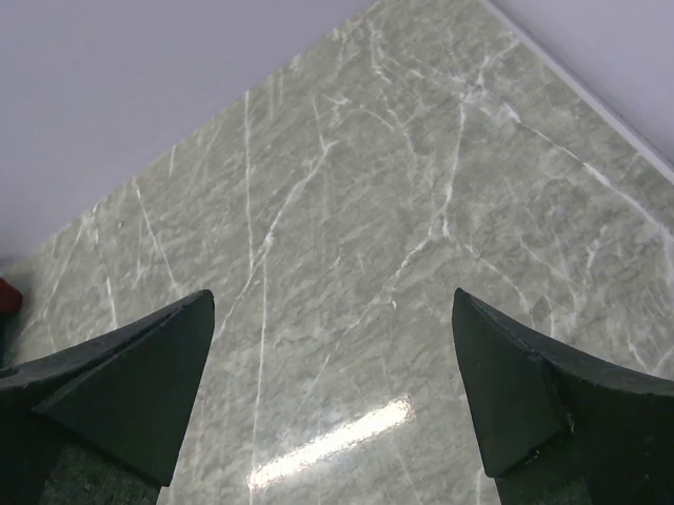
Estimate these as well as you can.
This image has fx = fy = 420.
(1) From this vantage point, how far off is the surface at 180,130?
Options: 66 cm | 29 cm | 20 cm | 44 cm
Solution: 66 cm
(2) Compare the surface at 352,457 with the surface at 645,293: which one is closer to the camera?
Options: the surface at 352,457 | the surface at 645,293
Solution: the surface at 645,293
(3) how far away is the surface at 147,254 from the camera in this shot
Options: 60 cm | 37 cm | 96 cm | 155 cm
Solution: 60 cm
(4) Give the depth of the surface at 96,219 relative to the camera.
Options: 44 cm | 69 cm | 29 cm
Solution: 69 cm
(5) Measure the surface at 470,205 to the surface at 180,130, straight line.
Options: 68 cm | 95 cm | 48 cm
Solution: 48 cm
(6) hey which is further back, the surface at 190,368 or the surface at 470,205
Options: the surface at 470,205 | the surface at 190,368
Solution: the surface at 470,205
